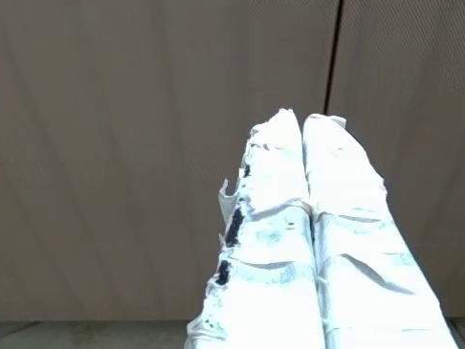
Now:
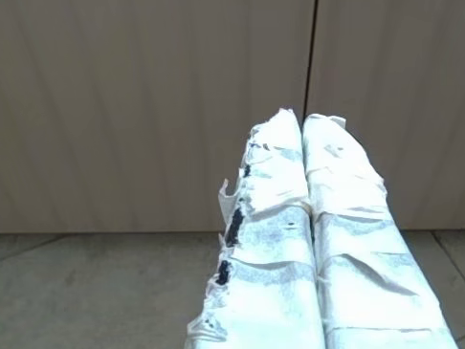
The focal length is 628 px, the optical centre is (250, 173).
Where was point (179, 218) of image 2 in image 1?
[171, 308]
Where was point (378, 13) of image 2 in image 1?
[397, 128]
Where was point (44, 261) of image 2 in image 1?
[25, 347]
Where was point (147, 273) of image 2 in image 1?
out of view
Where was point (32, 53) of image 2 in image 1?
out of view
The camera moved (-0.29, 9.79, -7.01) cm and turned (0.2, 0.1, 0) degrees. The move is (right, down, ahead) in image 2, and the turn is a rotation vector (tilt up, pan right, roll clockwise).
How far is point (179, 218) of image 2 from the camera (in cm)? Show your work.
Same point in image 1: (171, 308)
Lens distortion: small
With the camera's turn undone = (171, 308) rotated by (-0.2, -0.1, 0) degrees = (170, 310)
Shift in y = 310 − 218 = 92 px
Pixels from centre = 310 − 173 = 137 px
Depth = (focal length × move down − pixels from centre × move ahead) / shift = (628 × 9.79 − 137 × (-7.01)) / 92 = (6148.12 − (-960.37)) / 92 = 7108.49 / 92 = 77.3 cm
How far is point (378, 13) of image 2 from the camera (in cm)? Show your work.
Same point in image 1: (397, 128)
Lens distortion: small
With the camera's turn undone = (397, 128) rotated by (-0.2, -0.1, 0) degrees = (396, 130)
Shift in y = 130 − 13 = 117 px
Pixels from centre = 130 − 173 = -43 px
Depth = (focal length × move down − pixels from centre × move ahead) / shift = (628 × 9.79 − (-43) × (-7.01)) / 117 = (6148.12 − 301.43) / 117 = 5846.69 / 117 = 50.0 cm
